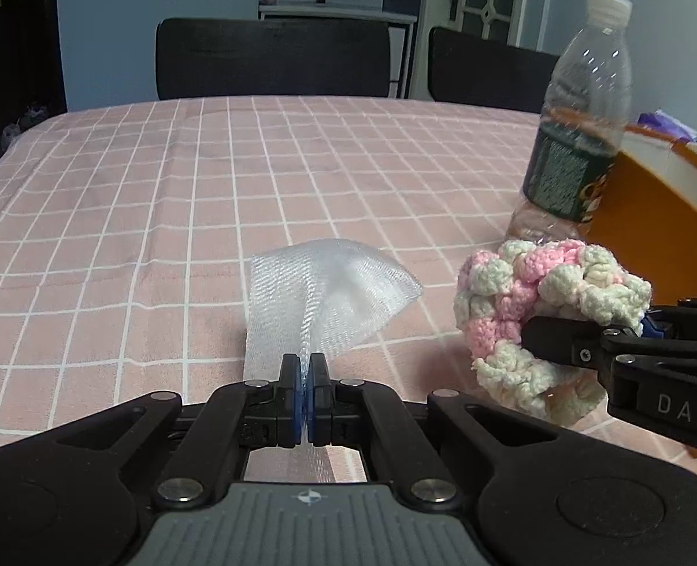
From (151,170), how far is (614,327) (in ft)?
1.398

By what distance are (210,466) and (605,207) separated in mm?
331

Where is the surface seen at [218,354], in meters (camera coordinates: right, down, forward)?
(-0.074, 0.042, 0.239)

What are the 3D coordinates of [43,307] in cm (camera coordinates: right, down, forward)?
(-20.6, 1.9, 24.2)

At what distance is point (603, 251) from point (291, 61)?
63.9 cm

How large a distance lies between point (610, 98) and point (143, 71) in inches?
76.22

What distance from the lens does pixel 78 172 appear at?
394 millimetres

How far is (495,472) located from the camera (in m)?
0.064

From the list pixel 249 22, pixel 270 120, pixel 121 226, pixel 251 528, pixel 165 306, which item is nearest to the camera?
pixel 251 528

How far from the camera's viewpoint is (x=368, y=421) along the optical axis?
92 millimetres

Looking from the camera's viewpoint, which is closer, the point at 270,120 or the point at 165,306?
the point at 165,306

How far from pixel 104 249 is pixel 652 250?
1.334 feet

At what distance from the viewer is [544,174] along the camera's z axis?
0.276 meters

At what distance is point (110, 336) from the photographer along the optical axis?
0.236 m

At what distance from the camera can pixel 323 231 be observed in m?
0.347

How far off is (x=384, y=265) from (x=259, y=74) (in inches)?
23.26

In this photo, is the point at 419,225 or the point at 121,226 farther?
the point at 419,225

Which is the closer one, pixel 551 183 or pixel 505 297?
pixel 505 297

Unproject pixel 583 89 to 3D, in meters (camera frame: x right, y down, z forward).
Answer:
(0.156, -0.122, 0.232)

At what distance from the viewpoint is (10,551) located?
3.5cm

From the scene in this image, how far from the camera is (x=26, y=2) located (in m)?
2.070

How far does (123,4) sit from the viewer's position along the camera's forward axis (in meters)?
1.381

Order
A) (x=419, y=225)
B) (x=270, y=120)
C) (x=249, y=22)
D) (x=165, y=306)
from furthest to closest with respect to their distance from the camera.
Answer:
(x=249, y=22) → (x=270, y=120) → (x=419, y=225) → (x=165, y=306)
